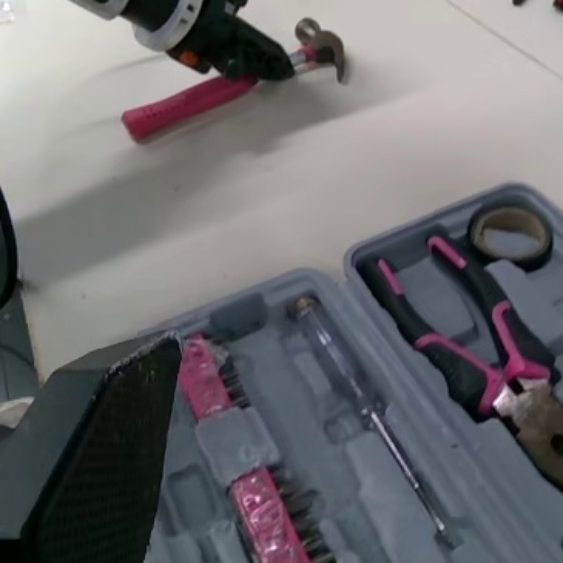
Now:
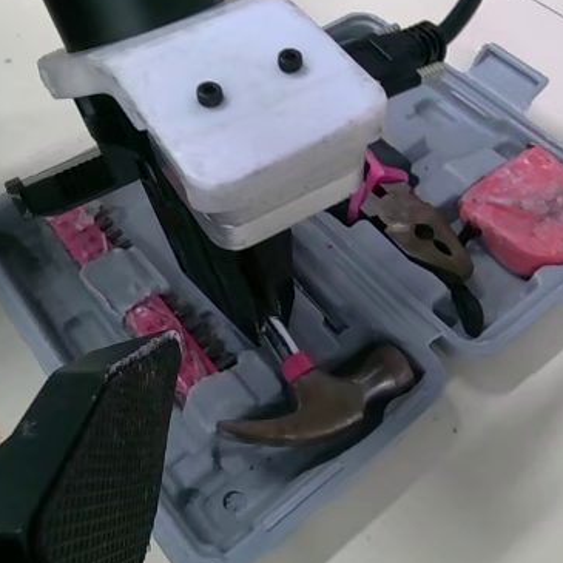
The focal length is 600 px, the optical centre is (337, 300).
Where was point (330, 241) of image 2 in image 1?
[456, 440]
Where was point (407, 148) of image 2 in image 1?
[553, 340]
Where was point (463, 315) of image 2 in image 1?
out of view
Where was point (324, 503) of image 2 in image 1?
out of view
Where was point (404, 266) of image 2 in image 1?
[535, 484]
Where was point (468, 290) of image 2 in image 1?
out of view
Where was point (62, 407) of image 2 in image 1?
on the gripper
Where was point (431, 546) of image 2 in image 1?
out of view
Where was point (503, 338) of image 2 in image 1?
out of view
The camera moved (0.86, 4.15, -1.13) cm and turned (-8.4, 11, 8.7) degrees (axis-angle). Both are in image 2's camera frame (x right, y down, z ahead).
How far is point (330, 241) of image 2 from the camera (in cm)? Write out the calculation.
In image 1: (456, 440)
Lens distortion: small
With the camera's turn undone = (456, 440) rotated by (8.4, -11, -8.7) degrees = (351, 338)
Disparity in y = 338 - 241 = 97 px
Pixels from centre = 338 - 300 = 38 px
Depth = (focal length * move down - pixels from centre * move ahead) / disparity = (600 * 4.15 - 38 * (-1.13)) / 97 = (2490 - (-42.94)) / 97 = 2532.94 / 97 = 26.1 cm
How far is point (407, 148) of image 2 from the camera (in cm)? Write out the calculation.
In image 1: (553, 340)
Lens distortion: small
With the camera's turn undone = (553, 340) rotated by (8.4, -11, -8.7) degrees = (428, 229)
Disparity in y = 229 - 148 = 81 px
Pixels from centre = 229 - 300 = -71 px
Depth = (focal length * move down - pixels from centre * move ahead) / disparity = (600 * 4.15 - (-71) * (-1.13)) / 81 = (2490 - 80.23) / 81 = 2409.77 / 81 = 29.8 cm
